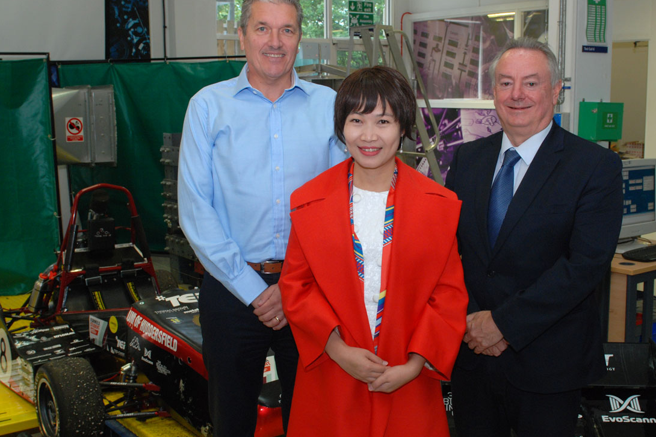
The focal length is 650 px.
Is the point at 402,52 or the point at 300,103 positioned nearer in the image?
the point at 300,103

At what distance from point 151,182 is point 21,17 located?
233cm

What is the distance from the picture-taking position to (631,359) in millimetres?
2737

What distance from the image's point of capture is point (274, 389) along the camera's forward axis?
292 cm

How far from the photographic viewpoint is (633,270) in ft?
11.9

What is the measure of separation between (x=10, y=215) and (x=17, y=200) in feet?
0.54

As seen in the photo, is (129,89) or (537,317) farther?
(129,89)

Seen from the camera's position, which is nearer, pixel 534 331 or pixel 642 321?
pixel 534 331

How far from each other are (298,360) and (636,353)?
1600 mm

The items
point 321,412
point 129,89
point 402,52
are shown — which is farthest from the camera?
point 402,52

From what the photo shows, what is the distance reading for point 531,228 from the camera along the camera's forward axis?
1814mm

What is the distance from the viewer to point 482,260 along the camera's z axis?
191 cm

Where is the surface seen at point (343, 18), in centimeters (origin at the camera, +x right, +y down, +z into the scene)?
(25, -320, 1043)

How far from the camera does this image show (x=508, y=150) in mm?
1940

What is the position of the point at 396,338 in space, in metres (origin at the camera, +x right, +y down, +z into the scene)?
(0.18, 0.31, 1.69)

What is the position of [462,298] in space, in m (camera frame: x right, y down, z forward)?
(0.36, 0.22, 1.77)

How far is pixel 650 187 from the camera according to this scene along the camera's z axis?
169 inches

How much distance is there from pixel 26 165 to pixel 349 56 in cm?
337

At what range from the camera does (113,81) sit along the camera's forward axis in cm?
727

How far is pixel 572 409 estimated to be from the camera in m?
1.87

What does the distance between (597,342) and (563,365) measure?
0.48ft

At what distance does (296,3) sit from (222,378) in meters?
1.18

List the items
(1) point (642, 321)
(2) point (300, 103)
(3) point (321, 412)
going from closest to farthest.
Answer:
(3) point (321, 412) < (2) point (300, 103) < (1) point (642, 321)
